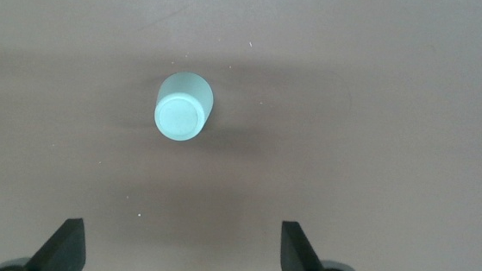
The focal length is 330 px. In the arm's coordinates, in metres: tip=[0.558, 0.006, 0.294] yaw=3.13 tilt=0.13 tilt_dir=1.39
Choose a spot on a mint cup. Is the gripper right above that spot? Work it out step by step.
Mint cup: at (183, 107)
Spot straight below the gripper: (200, 114)
Offset right in the image ≈ -0.019 m
Offset up in the image ≈ 0.009 m
Image right, in the arm's axes = (cos(yaw), sin(yaw)) = (cos(3.13), sin(3.13)) = (-1.000, 0.012)
Image up, in the arm's axes = (-sin(yaw), cos(yaw)) = (-0.012, -1.000)
Move = offset right · image right + offset up · image up = -0.019 · (-1.000, 0.012) + 0.009 · (-0.012, -1.000) = (0.019, -0.009) m
Target = tip + move = (0.558, 0.006) + (0.019, -0.009) = (0.577, -0.003) m
Distance to move = √(0.019² + (-0.009)²) = 0.021 m
Lined up (within 0.02 m)? 0.021 ≥ 0.02, so no
